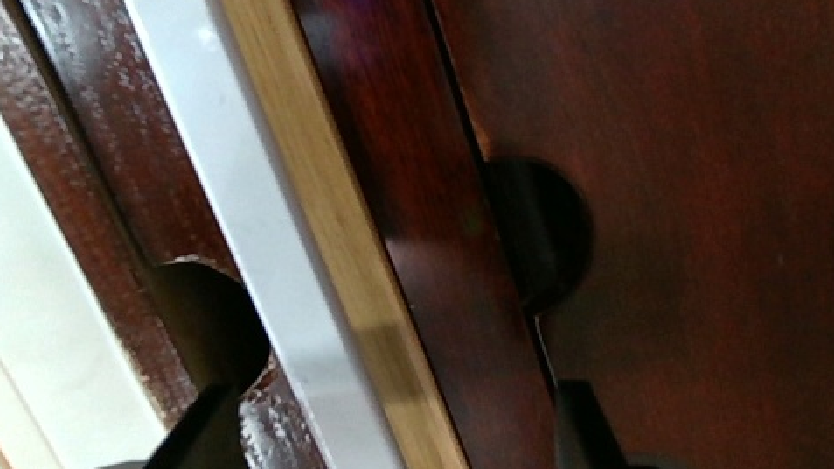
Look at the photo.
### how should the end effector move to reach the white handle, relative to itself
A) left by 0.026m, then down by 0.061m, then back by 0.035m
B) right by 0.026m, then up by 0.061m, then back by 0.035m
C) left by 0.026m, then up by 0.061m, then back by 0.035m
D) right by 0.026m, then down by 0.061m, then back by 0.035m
C)

